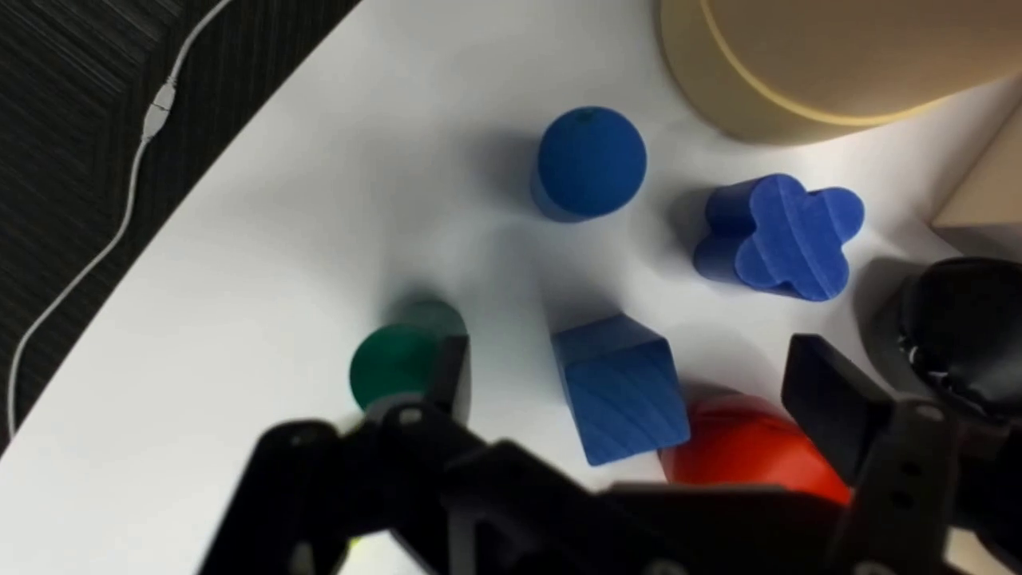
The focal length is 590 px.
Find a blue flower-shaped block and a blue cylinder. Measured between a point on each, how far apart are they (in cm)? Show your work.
Blue flower-shaped block: pixel (798, 238), depth ≈ 17.9 cm
Blue cylinder: pixel (593, 164), depth ≈ 15.5 cm
Offset across the image ≈ 6.8 cm
Depth offset = 17.9 − 15.5 = 2.4 cm
Total distance = √(offset across the image² + depth offset²) = √(6.8² + 2.4²) = 7.2 cm
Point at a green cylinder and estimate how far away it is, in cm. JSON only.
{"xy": [392, 368], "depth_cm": 16.2}
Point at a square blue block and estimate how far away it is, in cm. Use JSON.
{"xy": [631, 407], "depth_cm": 16.3}
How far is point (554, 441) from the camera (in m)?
0.224
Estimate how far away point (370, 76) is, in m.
0.210
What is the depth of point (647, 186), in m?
0.217
